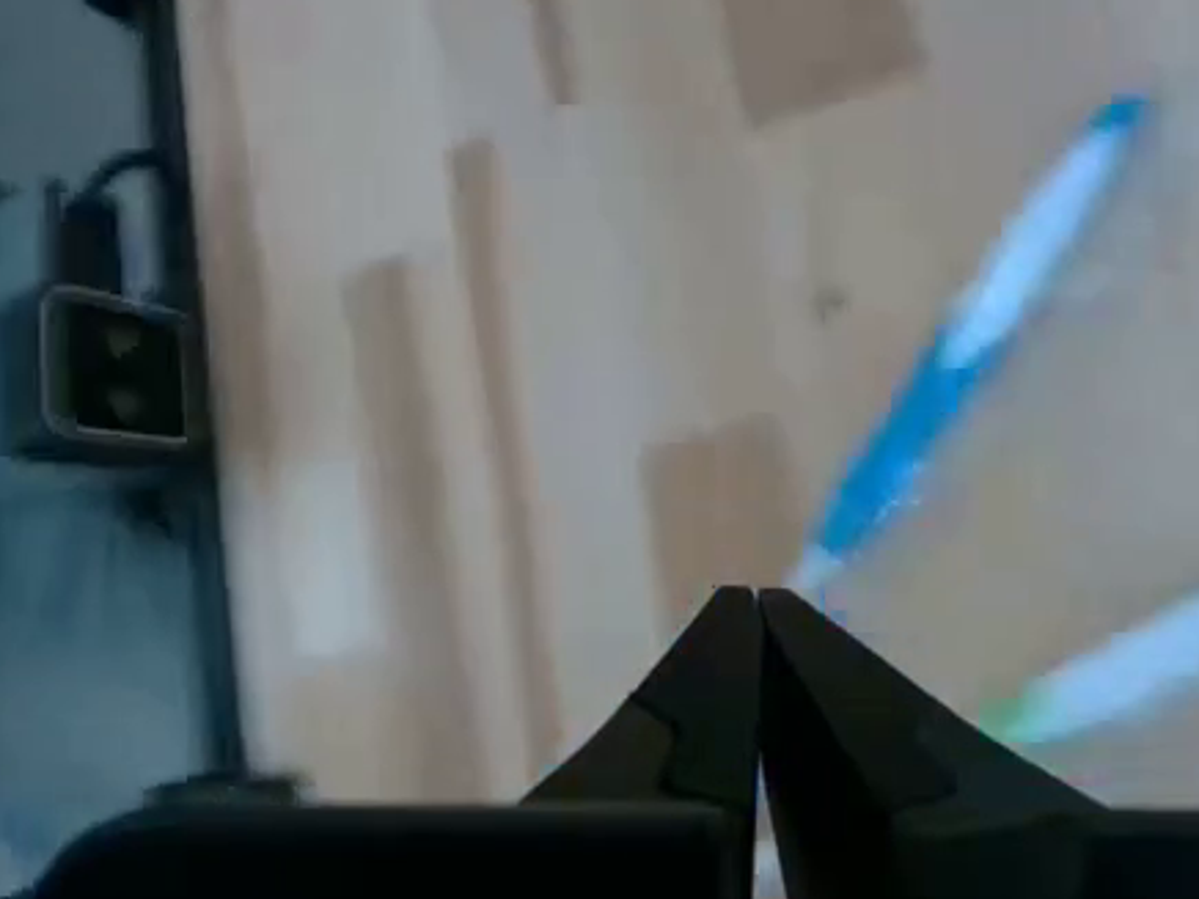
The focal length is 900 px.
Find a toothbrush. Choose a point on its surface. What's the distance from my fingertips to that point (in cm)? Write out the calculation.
Where the fingertips would meet: pixel (758, 623), depth: about 10.9 cm
Toothbrush: pixel (1186, 644), depth: about 18.3 cm
Forward = object depth - fingertip depth = 18.3 - 10.9 = 7.4 cm
Right of the fingertips: about 9.6 cm
Down from the fingertips: about 1.7 cm
Straight-line distance = sqrt(forward^2 + right^2 + down^2) = sqrt(7.4^2 + 9.6^2 + 1.7^2) = 12.2 cm
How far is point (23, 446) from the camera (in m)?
0.244
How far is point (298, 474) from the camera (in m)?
0.276
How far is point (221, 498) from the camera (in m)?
0.286
